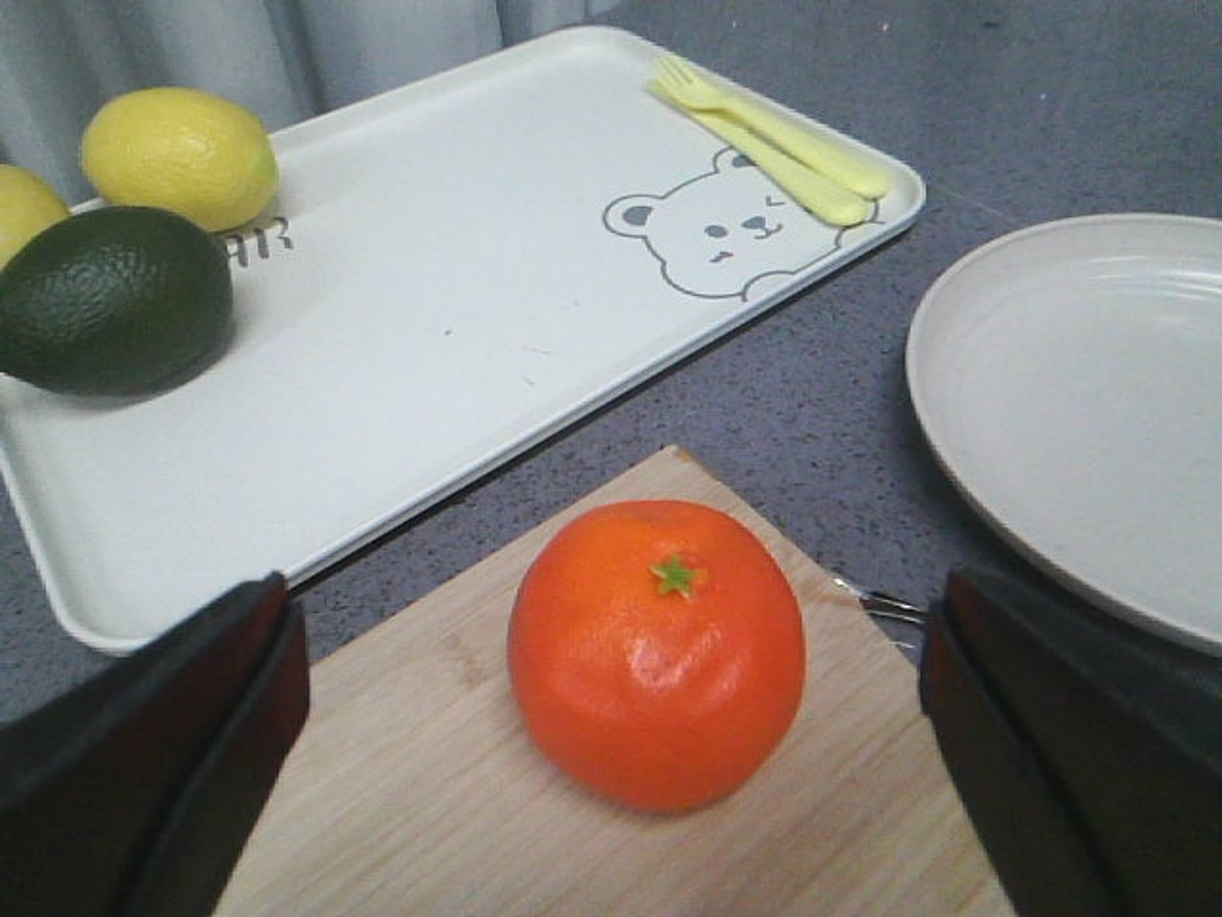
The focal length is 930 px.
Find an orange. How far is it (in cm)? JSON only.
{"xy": [659, 652], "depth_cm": 20.3}
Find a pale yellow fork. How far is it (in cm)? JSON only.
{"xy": [810, 149], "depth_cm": 44.4}
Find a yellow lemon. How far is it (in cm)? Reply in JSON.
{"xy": [182, 157], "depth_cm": 39.0}
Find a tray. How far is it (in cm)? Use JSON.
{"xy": [480, 287], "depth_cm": 39.8}
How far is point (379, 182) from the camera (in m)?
0.461
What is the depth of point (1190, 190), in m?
0.428
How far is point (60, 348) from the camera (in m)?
0.323
